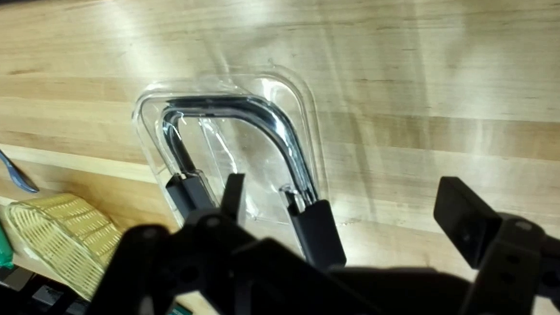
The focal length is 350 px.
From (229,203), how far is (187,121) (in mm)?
205

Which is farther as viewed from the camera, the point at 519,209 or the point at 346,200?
the point at 346,200

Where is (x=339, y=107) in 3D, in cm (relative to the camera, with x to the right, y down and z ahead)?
(4.2, -3.5, 24.9)

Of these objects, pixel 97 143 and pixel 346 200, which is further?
pixel 97 143

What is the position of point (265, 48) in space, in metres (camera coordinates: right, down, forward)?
(-0.010, -0.076, 0.244)

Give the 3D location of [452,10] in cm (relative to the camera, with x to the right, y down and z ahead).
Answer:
(9.1, -7.8, 18.6)

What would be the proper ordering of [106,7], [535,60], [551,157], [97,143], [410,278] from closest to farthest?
[410,278] → [535,60] → [551,157] → [106,7] → [97,143]

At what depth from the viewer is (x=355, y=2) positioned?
8.00 inches

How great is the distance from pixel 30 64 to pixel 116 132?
10.8 centimetres

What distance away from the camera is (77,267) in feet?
1.798

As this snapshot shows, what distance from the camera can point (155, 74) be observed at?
29.9 cm

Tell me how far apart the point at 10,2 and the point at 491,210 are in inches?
15.82

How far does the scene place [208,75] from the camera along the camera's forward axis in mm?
278

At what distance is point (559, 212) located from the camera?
0.760 feet

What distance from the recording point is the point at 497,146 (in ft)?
0.727

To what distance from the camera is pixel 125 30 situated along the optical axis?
0.283 m

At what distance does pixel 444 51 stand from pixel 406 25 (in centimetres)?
2.6

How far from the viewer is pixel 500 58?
0.627ft

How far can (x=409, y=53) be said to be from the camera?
20.8 centimetres

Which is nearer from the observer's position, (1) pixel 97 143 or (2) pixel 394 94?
(2) pixel 394 94

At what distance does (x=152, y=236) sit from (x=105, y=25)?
0.249m

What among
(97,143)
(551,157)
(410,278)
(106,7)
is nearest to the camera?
(410,278)

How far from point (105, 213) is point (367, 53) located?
0.435 metres
